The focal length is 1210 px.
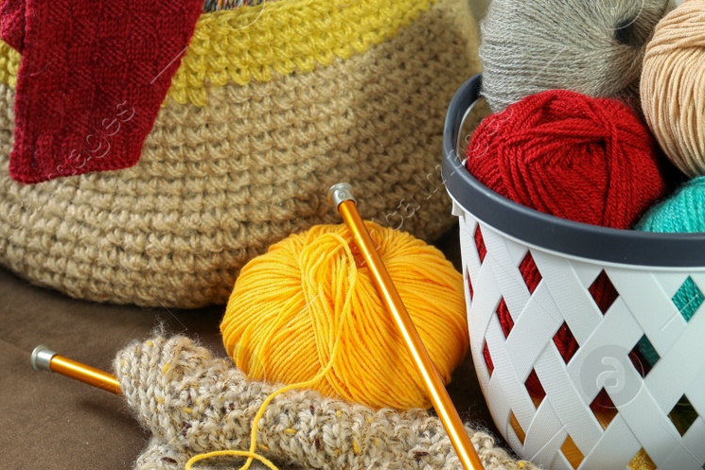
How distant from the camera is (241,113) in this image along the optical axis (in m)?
0.84

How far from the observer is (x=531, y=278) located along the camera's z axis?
2.17 feet

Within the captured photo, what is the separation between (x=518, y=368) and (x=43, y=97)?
0.34 m

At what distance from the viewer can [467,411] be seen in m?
0.79

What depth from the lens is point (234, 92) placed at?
2.73 ft

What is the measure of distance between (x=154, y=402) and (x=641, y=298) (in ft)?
0.99

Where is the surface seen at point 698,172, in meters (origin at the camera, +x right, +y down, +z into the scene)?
(0.20, -0.04, 0.68)

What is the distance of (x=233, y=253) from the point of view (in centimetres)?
87

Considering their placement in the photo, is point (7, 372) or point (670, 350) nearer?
point (670, 350)

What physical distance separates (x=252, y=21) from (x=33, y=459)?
313mm

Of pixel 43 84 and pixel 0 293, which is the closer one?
pixel 43 84

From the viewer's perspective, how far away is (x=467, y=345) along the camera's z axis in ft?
2.71

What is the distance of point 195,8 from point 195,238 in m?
0.17

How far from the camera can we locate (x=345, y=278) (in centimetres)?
78

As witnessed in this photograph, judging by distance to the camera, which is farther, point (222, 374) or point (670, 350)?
point (222, 374)

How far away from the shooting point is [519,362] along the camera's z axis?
69cm

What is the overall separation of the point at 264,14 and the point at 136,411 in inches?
10.7

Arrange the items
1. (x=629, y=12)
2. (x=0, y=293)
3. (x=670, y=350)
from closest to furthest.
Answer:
(x=670, y=350), (x=629, y=12), (x=0, y=293)

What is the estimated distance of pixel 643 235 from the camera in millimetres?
600

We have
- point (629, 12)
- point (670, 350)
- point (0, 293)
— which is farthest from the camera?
point (0, 293)

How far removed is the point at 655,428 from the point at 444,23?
0.38 metres

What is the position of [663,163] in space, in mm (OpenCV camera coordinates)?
(182, -42, 701)

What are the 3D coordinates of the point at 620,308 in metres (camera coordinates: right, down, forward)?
(0.14, 0.04, 0.63)
